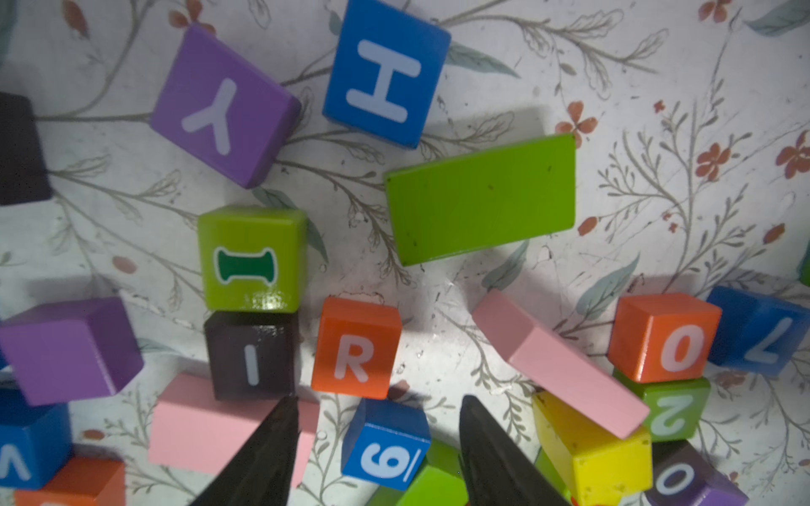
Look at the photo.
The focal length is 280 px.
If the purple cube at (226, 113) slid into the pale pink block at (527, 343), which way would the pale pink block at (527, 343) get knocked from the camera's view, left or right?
Right
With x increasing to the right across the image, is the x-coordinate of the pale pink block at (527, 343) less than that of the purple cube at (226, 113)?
No
